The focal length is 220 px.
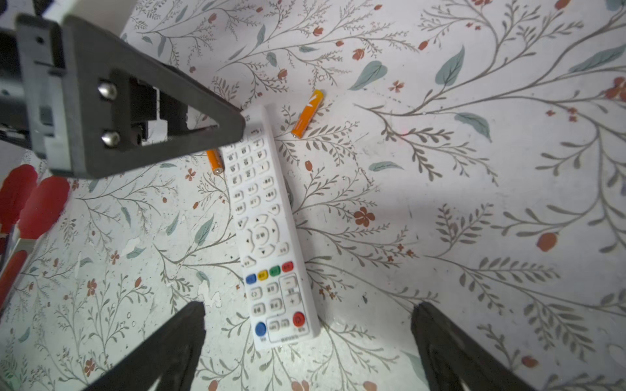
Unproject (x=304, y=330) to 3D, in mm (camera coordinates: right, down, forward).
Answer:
(-4, 88, 146)

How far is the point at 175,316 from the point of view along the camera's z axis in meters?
0.081

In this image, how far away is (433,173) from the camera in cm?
15.2

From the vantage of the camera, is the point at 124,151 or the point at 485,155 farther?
the point at 485,155

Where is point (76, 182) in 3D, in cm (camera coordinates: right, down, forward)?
(-35.3, -1.0, 32.9)

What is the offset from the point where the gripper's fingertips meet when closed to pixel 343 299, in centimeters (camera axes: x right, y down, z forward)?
(2.4, 2.2, 6.0)

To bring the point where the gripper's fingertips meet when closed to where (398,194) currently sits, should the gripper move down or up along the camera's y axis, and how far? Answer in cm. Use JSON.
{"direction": "up", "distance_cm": 4.7}

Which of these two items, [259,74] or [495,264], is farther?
[259,74]

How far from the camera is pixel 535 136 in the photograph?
0.136m

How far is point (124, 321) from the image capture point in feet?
0.747

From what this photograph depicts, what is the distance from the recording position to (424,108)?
0.165 metres

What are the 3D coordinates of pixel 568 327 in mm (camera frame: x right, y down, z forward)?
(132, 67, 112)

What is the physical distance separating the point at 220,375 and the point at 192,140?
173 millimetres

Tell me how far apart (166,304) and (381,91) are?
27.1 centimetres

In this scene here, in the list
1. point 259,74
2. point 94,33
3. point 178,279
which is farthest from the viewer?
point 259,74

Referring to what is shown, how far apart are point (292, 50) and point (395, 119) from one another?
13.3cm

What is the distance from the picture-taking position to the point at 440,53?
0.559 feet

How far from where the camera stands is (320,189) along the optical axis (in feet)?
0.593

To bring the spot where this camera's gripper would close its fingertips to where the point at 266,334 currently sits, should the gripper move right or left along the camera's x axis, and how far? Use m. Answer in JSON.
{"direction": "left", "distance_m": 0.030}

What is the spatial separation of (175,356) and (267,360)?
111 mm

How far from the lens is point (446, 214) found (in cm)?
14.4

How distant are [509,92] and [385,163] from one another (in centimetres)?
9.0

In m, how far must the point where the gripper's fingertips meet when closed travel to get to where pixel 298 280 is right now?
0.062

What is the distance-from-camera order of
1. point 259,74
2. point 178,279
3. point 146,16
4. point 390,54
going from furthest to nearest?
point 146,16, point 259,74, point 178,279, point 390,54

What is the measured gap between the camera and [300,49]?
22.5cm

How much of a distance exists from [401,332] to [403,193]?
85 millimetres

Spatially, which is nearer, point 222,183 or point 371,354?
point 371,354
